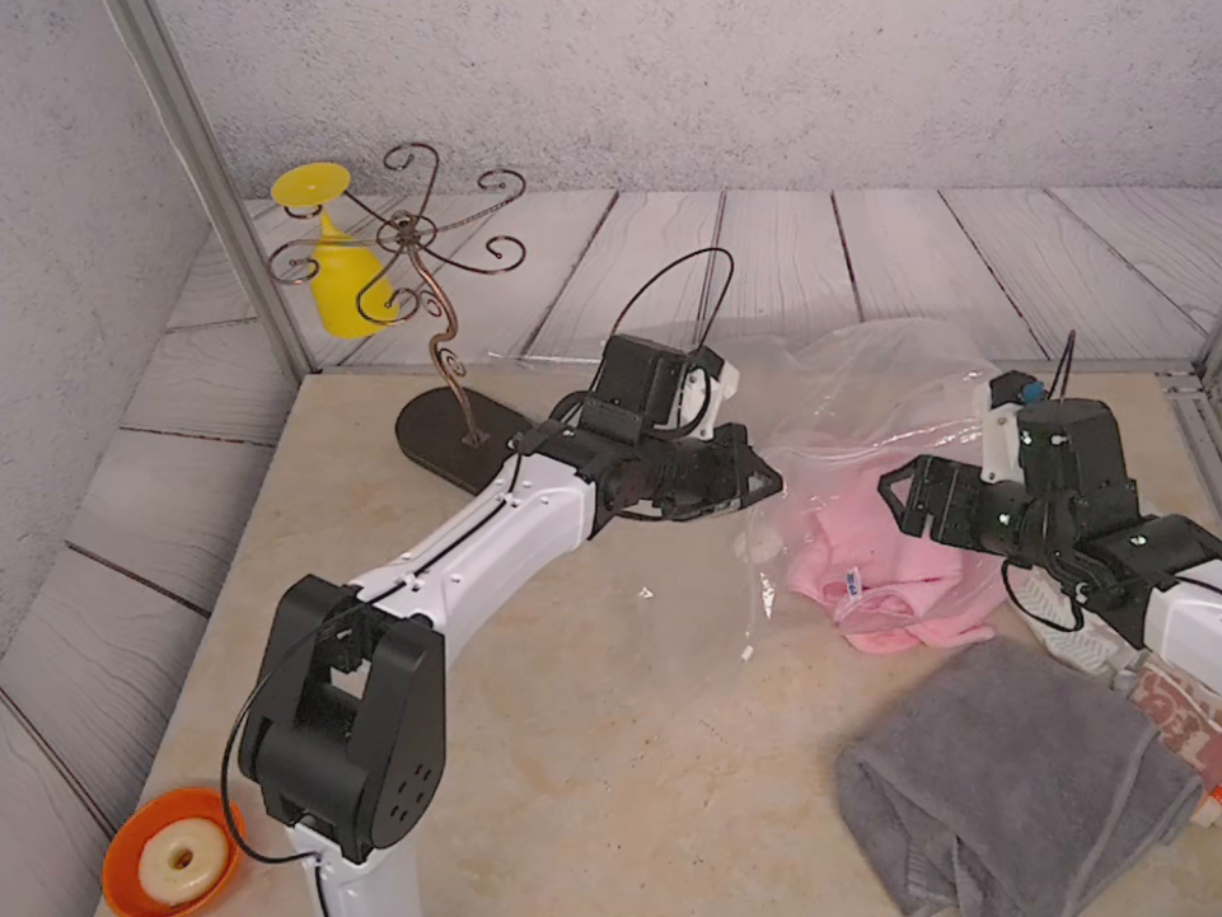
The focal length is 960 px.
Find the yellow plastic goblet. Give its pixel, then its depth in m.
(349, 279), 0.981 m
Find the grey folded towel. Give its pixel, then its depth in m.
(1005, 794), 0.834 m
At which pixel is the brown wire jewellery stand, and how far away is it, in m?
(410, 232), 0.920 m
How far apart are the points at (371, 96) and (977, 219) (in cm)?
67.8
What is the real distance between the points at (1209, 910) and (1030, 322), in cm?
68.6
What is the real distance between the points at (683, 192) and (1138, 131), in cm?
49.6
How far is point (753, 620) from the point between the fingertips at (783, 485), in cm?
12.8
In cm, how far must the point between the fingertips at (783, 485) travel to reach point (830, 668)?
21.5
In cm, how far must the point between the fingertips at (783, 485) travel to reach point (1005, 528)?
22.2
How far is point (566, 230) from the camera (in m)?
1.125
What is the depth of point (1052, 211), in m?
1.104
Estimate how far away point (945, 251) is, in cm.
114.8
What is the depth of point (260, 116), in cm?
100.8
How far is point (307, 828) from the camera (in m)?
0.533
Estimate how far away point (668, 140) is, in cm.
103.6
